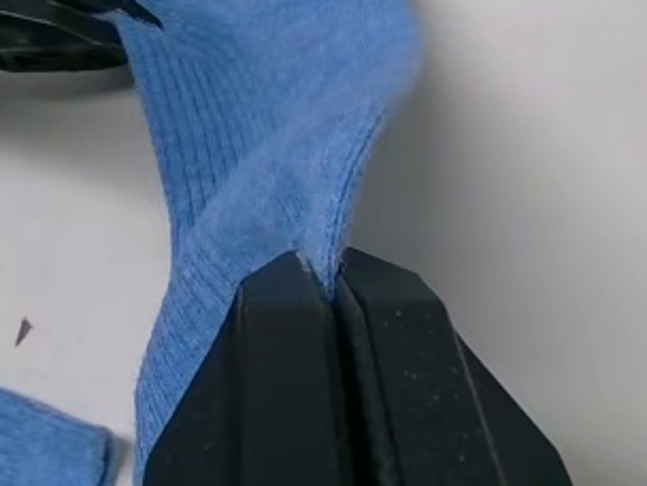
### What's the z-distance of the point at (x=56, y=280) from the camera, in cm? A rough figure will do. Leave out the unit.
21

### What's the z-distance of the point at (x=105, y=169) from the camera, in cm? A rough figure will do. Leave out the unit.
22

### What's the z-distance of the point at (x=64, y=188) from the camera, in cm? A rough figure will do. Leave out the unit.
22

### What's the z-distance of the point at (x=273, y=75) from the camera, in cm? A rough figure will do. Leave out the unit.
22

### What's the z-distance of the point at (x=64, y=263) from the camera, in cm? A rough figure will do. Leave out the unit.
21

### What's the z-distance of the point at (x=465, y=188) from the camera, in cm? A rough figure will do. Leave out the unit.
20

